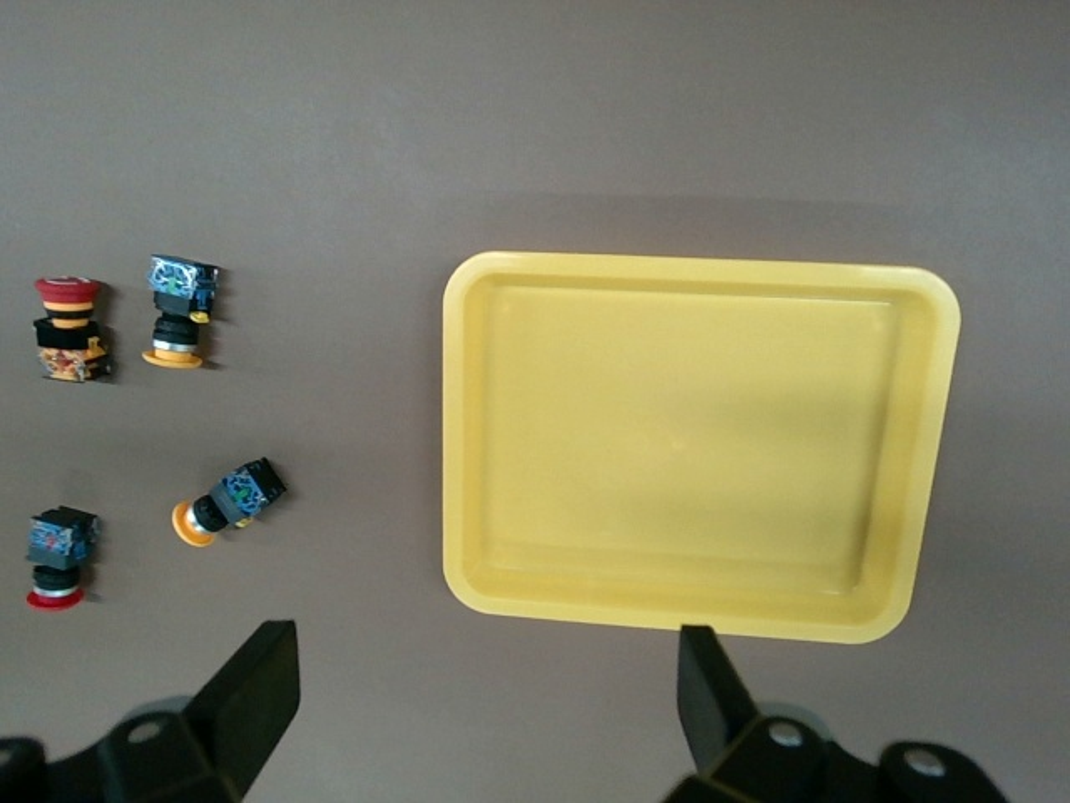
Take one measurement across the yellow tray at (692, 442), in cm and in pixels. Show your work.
Real span: about 33.1 cm
Edge pixels: (444, 435), (935, 457)
Span in pixels = sqrt((935 - 444)^2 + (457 - 435)^2) = 491 px
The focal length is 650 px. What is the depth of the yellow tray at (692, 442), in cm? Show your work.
Distance from the camera = focal length * real span / span in pixels = 650 * 33.1 / 491 = 43.8 cm
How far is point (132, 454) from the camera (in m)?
0.522
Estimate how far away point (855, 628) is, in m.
0.456
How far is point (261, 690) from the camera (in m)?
0.129
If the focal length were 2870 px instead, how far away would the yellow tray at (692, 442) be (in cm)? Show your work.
Distance from the camera = focal length * real span / span in pixels = 2870 * 33.1 / 491 = 193.5 cm
